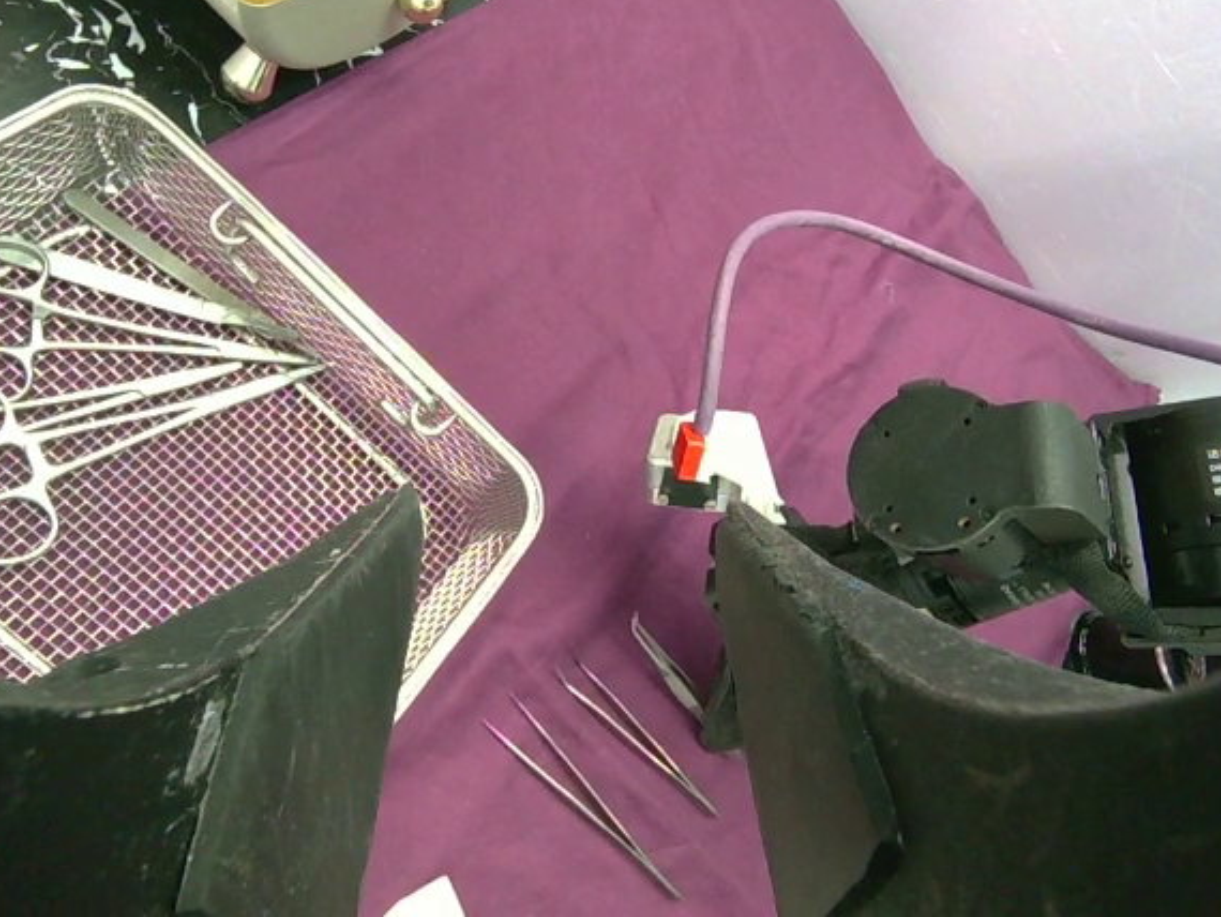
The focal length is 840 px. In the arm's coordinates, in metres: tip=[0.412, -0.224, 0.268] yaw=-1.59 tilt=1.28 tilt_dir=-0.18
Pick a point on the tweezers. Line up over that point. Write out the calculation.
Tweezers: at (605, 819)
Where the gripper would land: (279, 636)
Gap right in the picture ≈ 0.158 m
Gap up in the picture ≈ -0.075 m
Picture right, in the arm's axes = (cos(yaw), sin(yaw)) = (cos(-1.59), sin(-1.59)) = (-0.019, -1.000)
Picture up, in the arm's axes = (-sin(yaw), cos(yaw)) = (1.000, -0.019)
Move = gap right × picture right + gap up × picture up = 0.158 × (-0.019, -1.000) + (-0.075) × (1.000, -0.019) = (-0.078, -0.157) m
Target = tip + move = (0.412, -0.224) + (-0.078, -0.157) = (0.334, -0.381) m
Distance to move = √((-0.078)² + (-0.157)²) = 0.175 m
Lined up before moving (within 0.02 m)? 0.175 ≥ 0.02, so no
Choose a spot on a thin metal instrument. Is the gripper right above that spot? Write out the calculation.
Thin metal instrument: at (643, 744)
Where the gripper would land: (279, 636)
Gap right in the picture ≈ 0.180 m
Gap up in the picture ≈ -0.042 m
Picture right, in the arm's axes = (cos(yaw), sin(yaw)) = (cos(-1.59), sin(-1.59)) = (-0.019, -1.000)
Picture up, in the arm's axes = (-sin(yaw), cos(yaw)) = (1.000, -0.019)
Move = gap right × picture right + gap up × picture up = 0.180 × (-0.019, -1.000) + (-0.042) × (1.000, -0.019) = (-0.045, -0.179) m
Target = tip + move = (0.412, -0.224) + (-0.045, -0.179) = (0.367, -0.403) m
Distance to move = √((-0.045)² + (-0.179)²) = 0.185 m
Lined up (within 0.02 m)? 0.185 ≥ 0.02, so no
